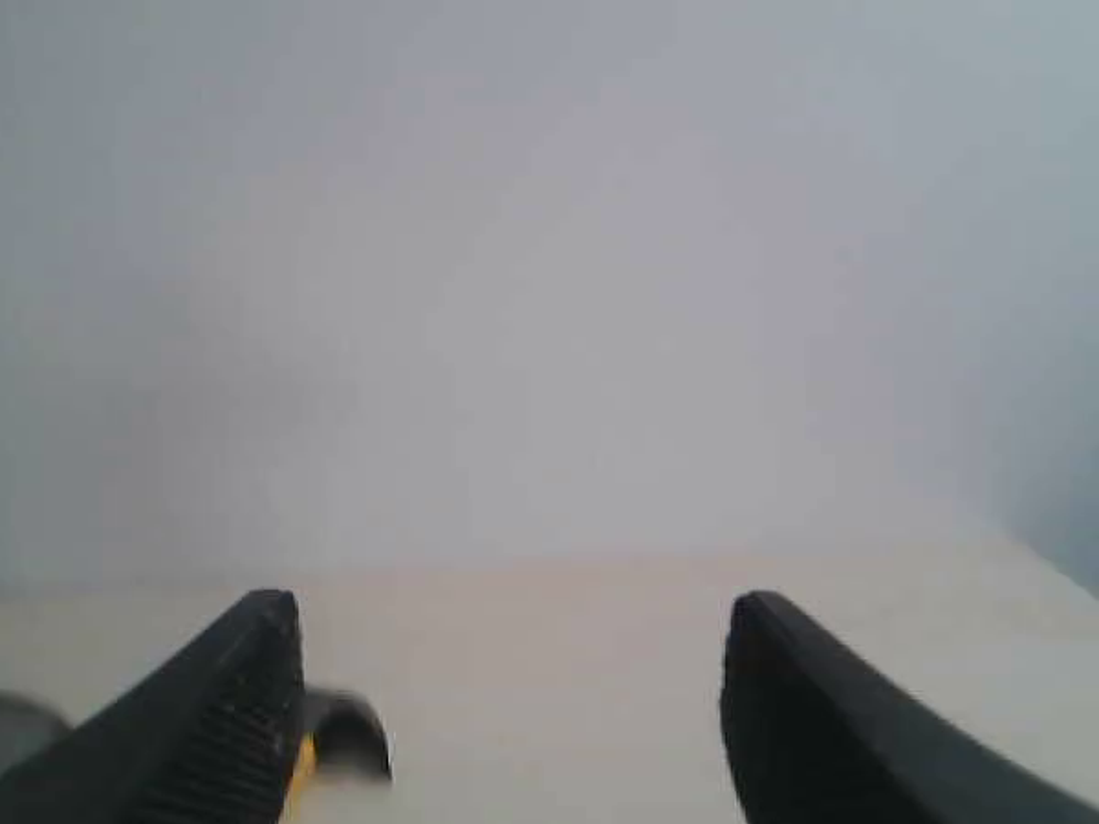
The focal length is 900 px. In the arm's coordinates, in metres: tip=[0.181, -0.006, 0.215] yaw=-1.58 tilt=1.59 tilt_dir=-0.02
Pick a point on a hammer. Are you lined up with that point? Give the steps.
Hammer: pixel (350, 731)
Going straight down, the gripper lands: below the picture
Gap right in the picture ~ -0.098 m
Gap up in the picture ~ 0.312 m
Picture right, in the arm's axes = (cos(yaw), sin(yaw)) = (cos(-1.58), sin(-1.58)) = (-0.009, -1.000)
Picture up, in the arm's axes = (-sin(yaw), cos(yaw)) = (1.000, -0.009)
Move = gap right * picture right + gap up * picture up = -0.098 * (-0.009, -1.000) + 0.312 * (1.000, -0.009) = (0.313, 0.095) m
Goal = tip + move = (0.181, -0.006) + (0.313, 0.095) = (0.494, 0.089) m
Length of the move = sqrt(0.313**2 + 0.095**2) = 0.327 m
Lined up (within 0.02 m)? 0.327 >= 0.02, so no
